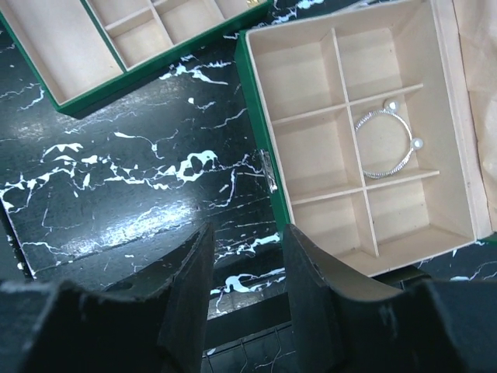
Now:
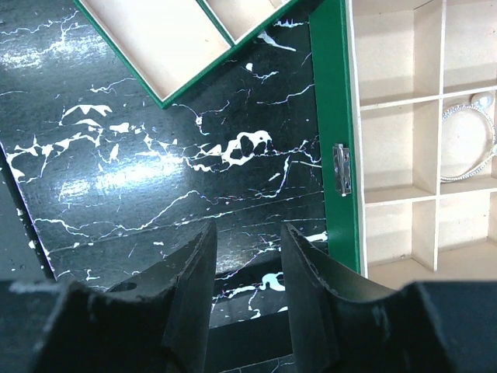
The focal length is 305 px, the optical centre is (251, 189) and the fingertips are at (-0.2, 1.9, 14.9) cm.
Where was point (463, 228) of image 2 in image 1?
[405, 218]
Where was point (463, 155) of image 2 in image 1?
[389, 152]
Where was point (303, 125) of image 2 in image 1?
[242, 142]
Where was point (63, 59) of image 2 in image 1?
[42, 110]
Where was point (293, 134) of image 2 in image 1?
[235, 151]
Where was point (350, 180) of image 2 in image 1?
[275, 179]
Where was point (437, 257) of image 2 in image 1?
[377, 244]
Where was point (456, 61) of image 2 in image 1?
[364, 76]
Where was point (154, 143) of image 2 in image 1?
[119, 169]
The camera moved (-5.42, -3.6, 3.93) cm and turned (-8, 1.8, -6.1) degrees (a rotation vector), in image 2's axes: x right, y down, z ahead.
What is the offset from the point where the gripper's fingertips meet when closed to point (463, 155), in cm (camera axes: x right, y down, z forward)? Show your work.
Same point in image 1: (389, 152)
Lens distortion: small
With the camera's turn undone = (389, 152) rotated by (8, -1.8, 6.1) degrees = (386, 123)
Shift in x = 386 - 463 = -77 px
Pixels from centre = 386 - 251 = 135 px
Depth = (focal length × move right - pixels from centre × move ahead) / shift = (305 × (-5.42) - 135 × 3.93) / (-77) = (-1653.1 - 530.55) / (-77) = -2183.65 / (-77) = 28.4 cm
Right of the camera ≈ 20.1 cm
Down from the camera ≈ -3.3 cm
From the fingertips = (right, down, depth) - fingertips = (20.1, -3.3, 28.4) - (-0.2, 1.9, 14.9) = (20.3, -5.2, 13.5) cm
Between the fingers? no
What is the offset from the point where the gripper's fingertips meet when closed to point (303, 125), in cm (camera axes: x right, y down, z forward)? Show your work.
Same point in image 1: (242, 142)
Lens distortion: small
With the camera's turn undone = (242, 142) rotated by (8, -1.8, 6.1) degrees = (239, 96)
Shift in x = 239 - 303 = -64 px
Pixels from centre = 239 - 251 = -12 px
Depth = (focal length × move right - pixels from centre × move ahead) / shift = (305 × (-5.42) - (-12) × 3.93) / (-64) = (-1653.1 - (-47.16)) / (-64) = -1605.94 / (-64) = 25.1 cm
Right of the camera = (x - centre x) × depth / focal length = (303 - 251) × 25.1 / 305 = 4.3 cm
Down from the camera = (y - centre y) × depth / focal length = (125 - 189) × 25.1 / 305 = -5.3 cm
From the fingertips = (right, down, depth) - fingertips = (4.3, -5.3, 25.1) - (-0.2, 1.9, 14.9) = (4.5, -7.2, 10.2) cm
Between the fingers? no
